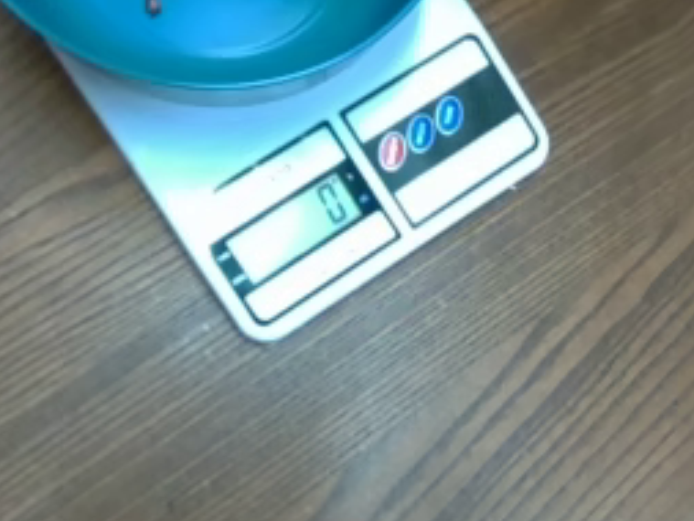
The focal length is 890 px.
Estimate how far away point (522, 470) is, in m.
0.38
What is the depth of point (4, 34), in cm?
36.1
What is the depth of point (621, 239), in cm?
39.5
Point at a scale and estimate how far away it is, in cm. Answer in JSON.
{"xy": [308, 176], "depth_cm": 35.5}
